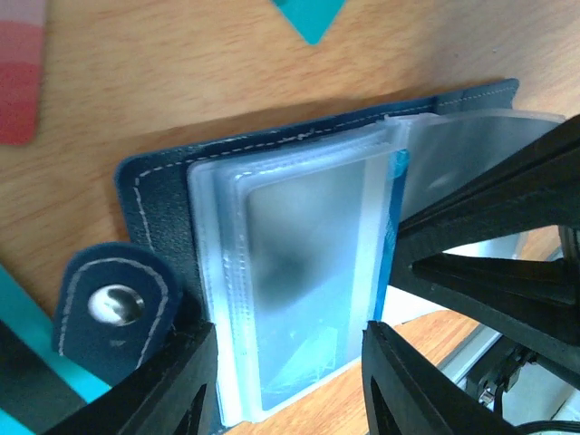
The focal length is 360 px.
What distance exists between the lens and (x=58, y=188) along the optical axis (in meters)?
0.071

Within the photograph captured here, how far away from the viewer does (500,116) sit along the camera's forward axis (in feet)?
0.442

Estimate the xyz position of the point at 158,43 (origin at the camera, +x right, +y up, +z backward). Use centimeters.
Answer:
(-2.6, 3.5, -7.1)

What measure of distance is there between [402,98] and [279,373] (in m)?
0.099

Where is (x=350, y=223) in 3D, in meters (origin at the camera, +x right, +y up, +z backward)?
(0.019, -0.002, -0.104)

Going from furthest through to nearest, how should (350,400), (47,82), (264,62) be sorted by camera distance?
(350,400) > (264,62) > (47,82)

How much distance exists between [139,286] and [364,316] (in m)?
0.081

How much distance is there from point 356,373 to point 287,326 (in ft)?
0.298

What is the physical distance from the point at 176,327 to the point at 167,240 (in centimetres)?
2.4

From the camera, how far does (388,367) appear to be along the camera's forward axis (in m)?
0.074

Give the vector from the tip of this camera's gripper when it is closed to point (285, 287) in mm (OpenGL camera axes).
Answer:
(-1, 13, -4)

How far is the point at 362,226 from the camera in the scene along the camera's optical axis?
10.8cm

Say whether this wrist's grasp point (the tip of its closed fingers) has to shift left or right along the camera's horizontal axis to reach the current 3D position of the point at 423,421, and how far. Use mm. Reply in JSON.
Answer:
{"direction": "right", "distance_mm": 22}

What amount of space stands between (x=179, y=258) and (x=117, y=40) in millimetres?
49

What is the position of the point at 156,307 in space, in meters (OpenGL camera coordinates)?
(-0.031, -0.022, -0.083)

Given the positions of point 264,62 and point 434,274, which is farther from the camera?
point 434,274

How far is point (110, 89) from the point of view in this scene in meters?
0.070

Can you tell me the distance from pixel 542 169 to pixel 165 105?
0.310 feet

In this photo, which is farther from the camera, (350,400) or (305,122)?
(350,400)

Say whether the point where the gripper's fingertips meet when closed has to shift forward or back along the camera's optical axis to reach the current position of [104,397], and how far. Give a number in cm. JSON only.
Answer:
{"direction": "back", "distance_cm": 3.8}

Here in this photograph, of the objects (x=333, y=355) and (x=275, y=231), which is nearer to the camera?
(x=275, y=231)

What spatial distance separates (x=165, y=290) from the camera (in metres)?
0.083

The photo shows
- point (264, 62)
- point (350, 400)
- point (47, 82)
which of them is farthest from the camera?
point (350, 400)

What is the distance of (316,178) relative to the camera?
3.56 inches

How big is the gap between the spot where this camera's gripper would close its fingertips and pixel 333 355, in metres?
0.041

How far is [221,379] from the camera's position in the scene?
10.6 centimetres

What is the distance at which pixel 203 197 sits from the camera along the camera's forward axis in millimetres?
81
